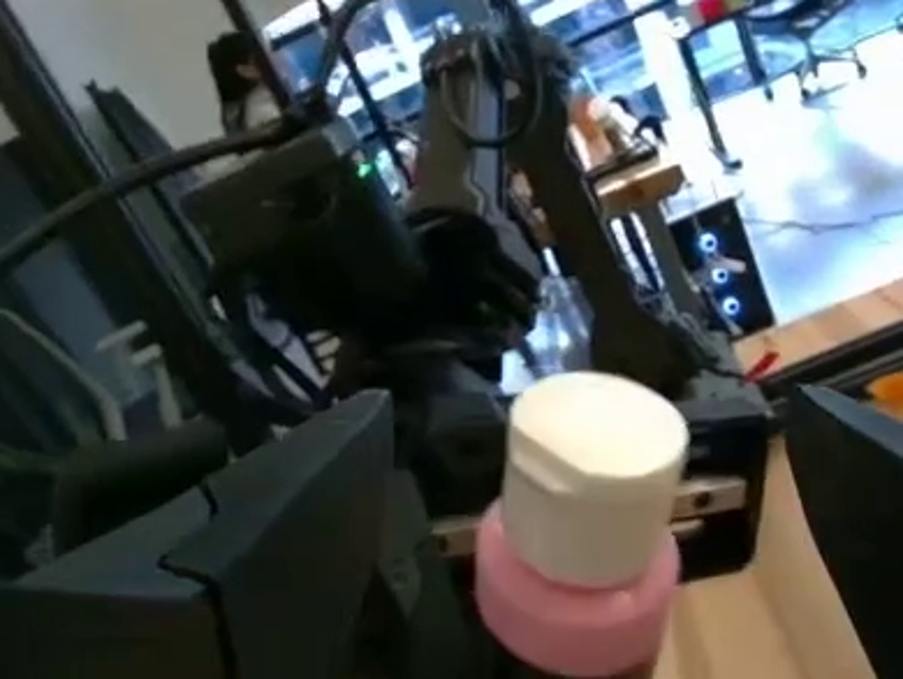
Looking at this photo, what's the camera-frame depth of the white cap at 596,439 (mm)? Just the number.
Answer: 107
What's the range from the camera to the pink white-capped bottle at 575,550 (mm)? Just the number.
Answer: 104
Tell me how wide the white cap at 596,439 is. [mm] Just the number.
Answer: 24
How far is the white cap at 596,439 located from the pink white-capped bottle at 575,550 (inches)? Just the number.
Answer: 0.6
